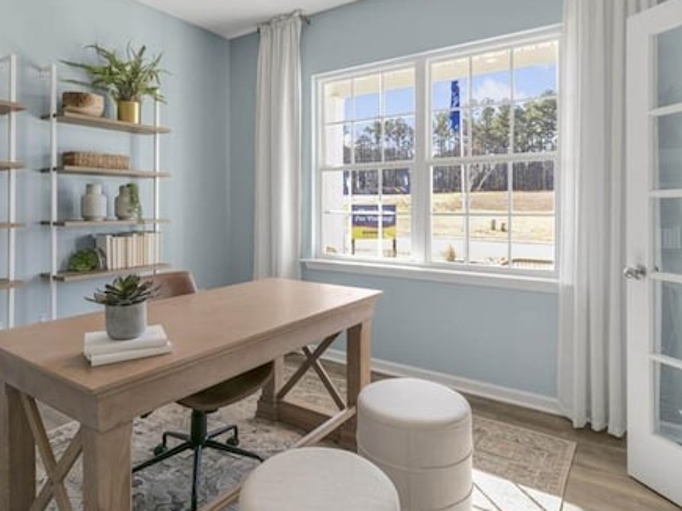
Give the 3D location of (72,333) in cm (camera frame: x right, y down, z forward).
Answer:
(-90, 26, 159)

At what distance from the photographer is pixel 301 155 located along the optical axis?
404 centimetres

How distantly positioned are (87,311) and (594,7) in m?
3.64

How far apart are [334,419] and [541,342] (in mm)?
1489

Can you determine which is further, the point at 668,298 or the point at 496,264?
the point at 496,264

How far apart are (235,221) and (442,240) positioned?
193cm

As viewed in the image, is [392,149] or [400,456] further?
[392,149]

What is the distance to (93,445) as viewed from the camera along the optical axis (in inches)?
47.2

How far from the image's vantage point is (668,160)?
2249mm

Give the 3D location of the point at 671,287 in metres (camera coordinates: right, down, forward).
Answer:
(1.43, 0.14, 2.24)

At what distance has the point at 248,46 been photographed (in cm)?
429

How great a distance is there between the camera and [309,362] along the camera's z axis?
2.52 meters

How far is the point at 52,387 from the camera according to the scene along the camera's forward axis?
1278mm

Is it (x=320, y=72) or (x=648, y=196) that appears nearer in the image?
(x=648, y=196)

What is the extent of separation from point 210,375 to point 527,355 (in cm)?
227

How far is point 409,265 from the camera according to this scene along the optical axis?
3.61 meters

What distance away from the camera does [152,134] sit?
365 centimetres

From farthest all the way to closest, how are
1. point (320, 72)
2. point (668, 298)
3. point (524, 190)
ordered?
point (320, 72)
point (524, 190)
point (668, 298)

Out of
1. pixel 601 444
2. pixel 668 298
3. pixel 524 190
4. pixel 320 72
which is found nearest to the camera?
pixel 668 298

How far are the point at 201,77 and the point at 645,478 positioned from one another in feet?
13.2

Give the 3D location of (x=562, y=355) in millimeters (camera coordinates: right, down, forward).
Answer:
(1270, 578, 2939)

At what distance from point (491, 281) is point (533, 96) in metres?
1.18

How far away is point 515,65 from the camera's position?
3240 millimetres
